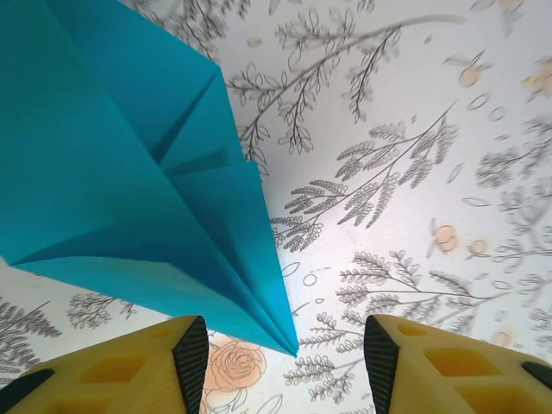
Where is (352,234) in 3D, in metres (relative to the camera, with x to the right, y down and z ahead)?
(0.035, 0.013, 0.158)

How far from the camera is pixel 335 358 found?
168mm

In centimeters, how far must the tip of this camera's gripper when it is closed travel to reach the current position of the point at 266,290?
5.2

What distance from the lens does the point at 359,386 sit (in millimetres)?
173

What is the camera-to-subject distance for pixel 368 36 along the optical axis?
0.473 ft

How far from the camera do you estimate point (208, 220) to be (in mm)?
128

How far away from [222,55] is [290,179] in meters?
0.060

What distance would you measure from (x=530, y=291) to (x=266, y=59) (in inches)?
6.98

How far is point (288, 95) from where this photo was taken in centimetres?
14.5

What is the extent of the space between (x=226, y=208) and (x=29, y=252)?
0.273 feet

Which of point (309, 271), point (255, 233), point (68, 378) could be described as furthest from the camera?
point (309, 271)

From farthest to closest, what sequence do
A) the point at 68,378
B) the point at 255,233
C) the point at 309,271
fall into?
the point at 309,271, the point at 255,233, the point at 68,378

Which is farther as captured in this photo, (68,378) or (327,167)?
(327,167)

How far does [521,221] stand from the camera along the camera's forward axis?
0.549 ft

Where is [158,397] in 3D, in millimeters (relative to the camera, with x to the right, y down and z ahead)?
(-22, 34, 60)

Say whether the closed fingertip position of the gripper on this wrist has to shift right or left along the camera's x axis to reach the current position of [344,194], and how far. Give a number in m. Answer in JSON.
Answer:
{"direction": "right", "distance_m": 0.028}

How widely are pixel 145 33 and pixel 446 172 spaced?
0.477 feet

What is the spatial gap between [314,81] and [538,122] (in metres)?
0.111

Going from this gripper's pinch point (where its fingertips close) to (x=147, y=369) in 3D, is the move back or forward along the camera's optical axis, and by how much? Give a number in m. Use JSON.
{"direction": "back", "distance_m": 0.030}

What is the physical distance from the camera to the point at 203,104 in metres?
0.137

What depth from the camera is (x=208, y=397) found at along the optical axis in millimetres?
164

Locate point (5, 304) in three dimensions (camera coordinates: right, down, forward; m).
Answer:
(-0.120, 0.043, 0.146)

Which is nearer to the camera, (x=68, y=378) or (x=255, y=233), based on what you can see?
(x=68, y=378)

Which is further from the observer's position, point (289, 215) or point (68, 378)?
point (289, 215)

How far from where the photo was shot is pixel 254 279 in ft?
0.465

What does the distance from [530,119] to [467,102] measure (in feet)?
0.111

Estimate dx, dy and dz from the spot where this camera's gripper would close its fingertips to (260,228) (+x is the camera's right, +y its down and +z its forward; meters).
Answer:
(-0.009, -0.026, 0.043)
